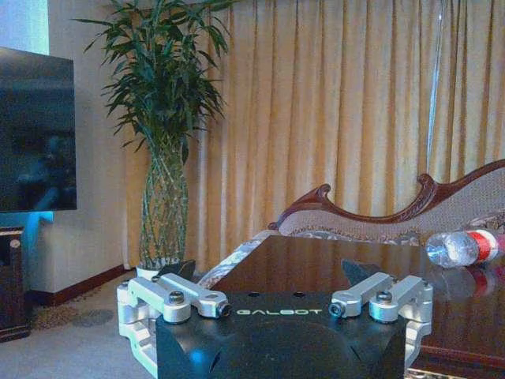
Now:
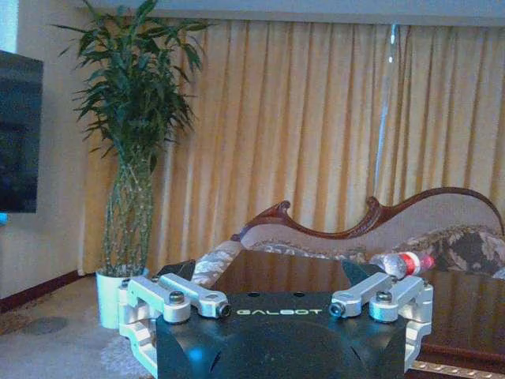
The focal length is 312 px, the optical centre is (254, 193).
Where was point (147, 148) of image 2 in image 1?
[177, 138]
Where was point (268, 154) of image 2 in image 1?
[305, 136]
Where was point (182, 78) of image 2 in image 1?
[209, 63]
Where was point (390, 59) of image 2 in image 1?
[439, 16]
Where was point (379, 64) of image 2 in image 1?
[426, 23]
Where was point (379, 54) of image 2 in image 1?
[426, 12]
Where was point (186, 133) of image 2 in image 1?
[217, 121]
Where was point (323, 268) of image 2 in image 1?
[368, 254]
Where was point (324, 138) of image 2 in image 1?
[366, 114]
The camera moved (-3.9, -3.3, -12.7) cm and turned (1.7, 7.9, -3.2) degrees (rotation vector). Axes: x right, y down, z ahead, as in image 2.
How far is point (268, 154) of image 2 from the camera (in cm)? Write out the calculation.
Same point in image 1: (305, 136)
Lens distortion: small
With the camera's turn undone = (305, 136) rotated by (-1.7, -7.9, 3.2) degrees = (264, 148)
Shift in y = 148 - 154 = -6 px, too small to triangulate
Depth ~ 260.0 cm
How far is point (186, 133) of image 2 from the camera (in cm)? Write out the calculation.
Same point in image 1: (217, 121)
Lens distortion: small
With the camera's turn undone = (217, 121) rotated by (-1.7, -7.9, 3.2) degrees = (177, 126)
Shift in x = 177 - 186 = -9 px, too small to triangulate
Depth ~ 266.8 cm
